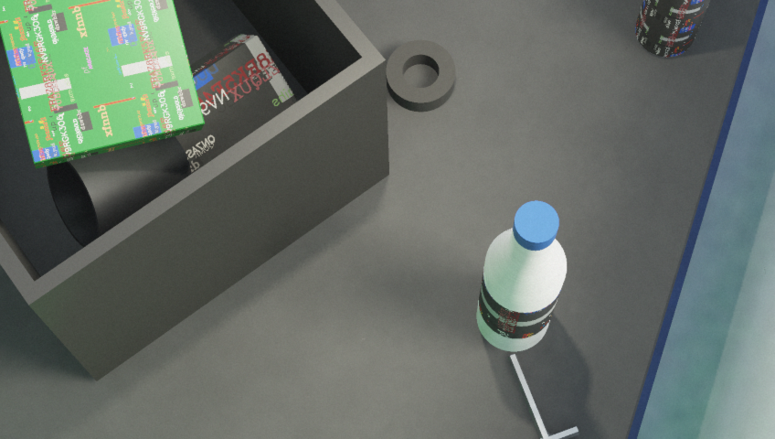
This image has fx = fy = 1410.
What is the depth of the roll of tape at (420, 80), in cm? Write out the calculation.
Physical size ≈ 6.3 cm
Edge pixels: (420, 40), (420, 111)
Size in the image = 111 − 40 = 71 px
Depth = focal length × physical size / size in the image = 1410 × 6.3 / 71 = 125.1 cm
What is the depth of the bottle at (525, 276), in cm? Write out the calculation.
Physical size ≈ 5.8 cm
Edge pixels: (484, 266), (561, 285)
Size in the image = √((561 − 484)² + (285 − 266)²) = 79 px
Depth = focal length × physical size / size in the image = 1410 × 5.8 / 79 = 103.5 cm
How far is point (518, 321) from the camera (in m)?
1.07
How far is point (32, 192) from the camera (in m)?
1.21
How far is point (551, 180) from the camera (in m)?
1.21
